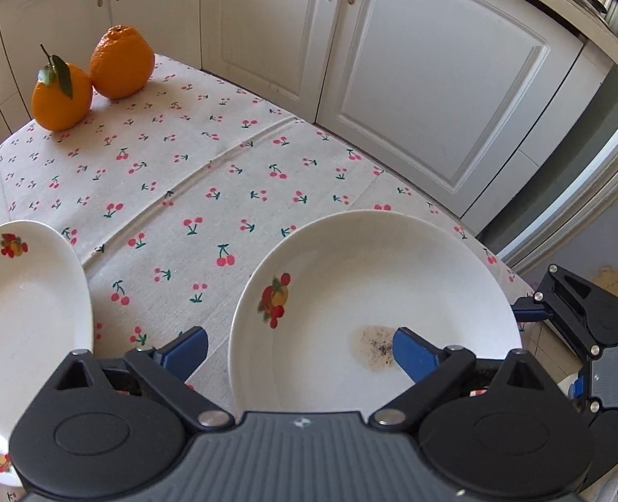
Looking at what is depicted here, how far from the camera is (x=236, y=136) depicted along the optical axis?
0.257 m

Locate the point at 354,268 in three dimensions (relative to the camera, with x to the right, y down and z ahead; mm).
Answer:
(29, 11, 188)

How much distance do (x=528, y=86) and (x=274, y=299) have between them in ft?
2.374

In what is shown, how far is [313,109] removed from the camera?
935 mm

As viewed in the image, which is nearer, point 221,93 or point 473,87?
point 221,93

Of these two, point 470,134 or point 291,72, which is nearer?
point 470,134

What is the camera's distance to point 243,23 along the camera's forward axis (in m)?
0.817

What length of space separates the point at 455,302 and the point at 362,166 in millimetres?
141

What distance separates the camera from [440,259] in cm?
19.0

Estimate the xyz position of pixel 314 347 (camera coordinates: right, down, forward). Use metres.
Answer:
(0.003, 0.056, 0.169)

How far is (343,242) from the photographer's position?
0.183m

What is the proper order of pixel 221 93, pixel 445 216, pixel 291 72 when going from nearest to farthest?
pixel 445 216
pixel 221 93
pixel 291 72

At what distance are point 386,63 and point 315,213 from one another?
681 millimetres

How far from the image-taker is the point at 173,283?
6.96 inches

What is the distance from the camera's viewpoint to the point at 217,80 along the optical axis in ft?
1.008

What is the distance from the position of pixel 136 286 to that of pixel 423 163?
84.7cm

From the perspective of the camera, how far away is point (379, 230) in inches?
7.34
